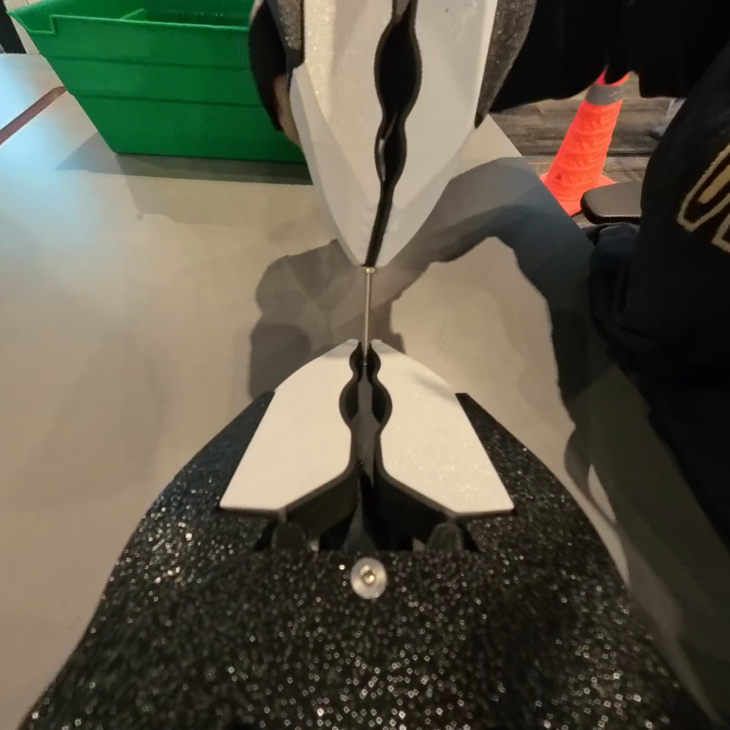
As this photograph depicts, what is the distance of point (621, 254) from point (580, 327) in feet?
0.24

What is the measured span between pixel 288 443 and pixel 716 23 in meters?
0.33

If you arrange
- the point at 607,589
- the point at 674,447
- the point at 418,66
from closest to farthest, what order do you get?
the point at 607,589 < the point at 418,66 < the point at 674,447

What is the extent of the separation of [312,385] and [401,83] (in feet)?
0.35

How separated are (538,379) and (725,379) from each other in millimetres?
77

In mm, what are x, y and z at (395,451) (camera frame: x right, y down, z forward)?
(8, 22, 77)

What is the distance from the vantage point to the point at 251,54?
0.12 m

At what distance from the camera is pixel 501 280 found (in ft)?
0.80

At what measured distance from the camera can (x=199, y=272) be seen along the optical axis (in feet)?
0.78

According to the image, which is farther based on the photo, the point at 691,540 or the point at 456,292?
the point at 456,292

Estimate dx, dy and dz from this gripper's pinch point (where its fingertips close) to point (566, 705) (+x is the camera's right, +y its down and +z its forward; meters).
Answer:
(0.025, 0.051, -0.106)

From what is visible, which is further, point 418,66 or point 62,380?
point 62,380

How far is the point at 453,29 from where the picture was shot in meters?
0.10

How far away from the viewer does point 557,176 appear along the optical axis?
56.26 inches

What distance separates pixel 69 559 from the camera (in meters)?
0.13

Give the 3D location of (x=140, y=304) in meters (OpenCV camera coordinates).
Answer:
(-0.158, -0.042, 0.216)

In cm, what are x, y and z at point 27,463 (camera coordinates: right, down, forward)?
(-17.0, 5.0, 15.4)

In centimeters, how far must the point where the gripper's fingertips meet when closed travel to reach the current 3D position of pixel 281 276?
12.9

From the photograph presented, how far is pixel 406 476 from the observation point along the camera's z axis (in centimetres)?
7.1

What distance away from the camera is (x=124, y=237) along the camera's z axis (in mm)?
255

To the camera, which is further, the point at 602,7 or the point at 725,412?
the point at 602,7

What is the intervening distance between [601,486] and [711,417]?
0.06 meters

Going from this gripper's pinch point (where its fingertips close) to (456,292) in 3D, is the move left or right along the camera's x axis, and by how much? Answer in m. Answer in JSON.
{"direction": "right", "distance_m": 0.070}

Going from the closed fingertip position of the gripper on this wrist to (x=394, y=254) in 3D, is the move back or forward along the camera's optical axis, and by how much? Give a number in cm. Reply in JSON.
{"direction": "back", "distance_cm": 3.4}

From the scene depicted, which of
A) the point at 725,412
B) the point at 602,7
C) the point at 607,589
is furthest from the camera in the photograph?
the point at 602,7

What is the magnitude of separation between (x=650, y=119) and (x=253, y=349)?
10.950 feet

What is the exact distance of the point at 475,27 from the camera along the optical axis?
0.10m
